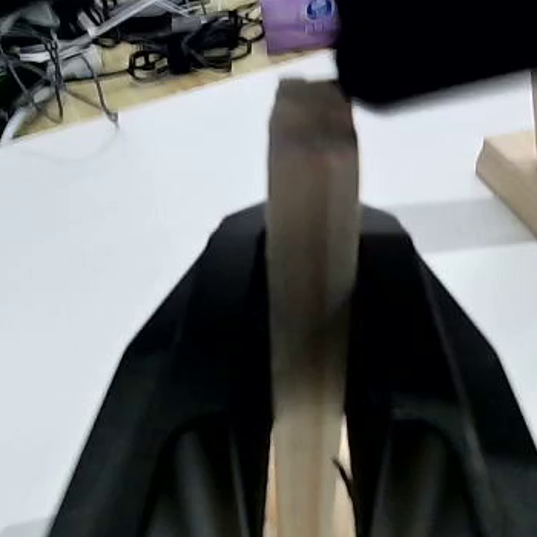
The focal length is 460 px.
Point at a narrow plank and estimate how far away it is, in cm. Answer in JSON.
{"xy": [312, 164], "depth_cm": 6.0}
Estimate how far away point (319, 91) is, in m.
0.07
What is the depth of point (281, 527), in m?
0.10
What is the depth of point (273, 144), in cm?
6.2
